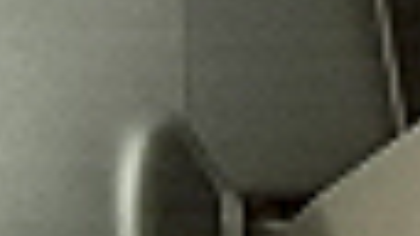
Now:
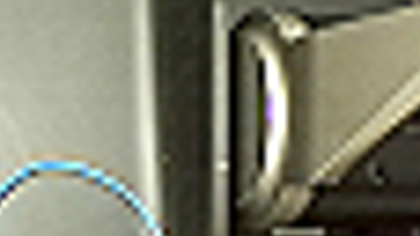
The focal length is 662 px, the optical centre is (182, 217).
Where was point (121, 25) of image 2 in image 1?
[101, 231]
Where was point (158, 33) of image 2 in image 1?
out of view
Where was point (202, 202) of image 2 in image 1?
out of view
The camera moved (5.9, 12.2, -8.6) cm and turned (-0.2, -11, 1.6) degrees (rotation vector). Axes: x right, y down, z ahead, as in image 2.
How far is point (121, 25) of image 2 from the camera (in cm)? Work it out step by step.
Same point in image 1: (101, 231)
Lens distortion: small
Without the rotation = (101, 231) rotated by (0.2, 11, -1.6) degrees = (229, 229)
Parallax in y = 229 - 25 = 204 px
Pixels from centre = 229 - 217 = 12 px
Depth = (focal length · move down - pixels from centre · move ahead) / parallax = (662 · 12.2 - 12 · (-8.6)) / 204 = (8076.4 - (-103.2)) / 204 = 8179.6 / 204 = 40.1 cm
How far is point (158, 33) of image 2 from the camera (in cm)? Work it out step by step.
Same point in image 1: out of view, so can't triangulate
Depth ≈ 40.1 cm
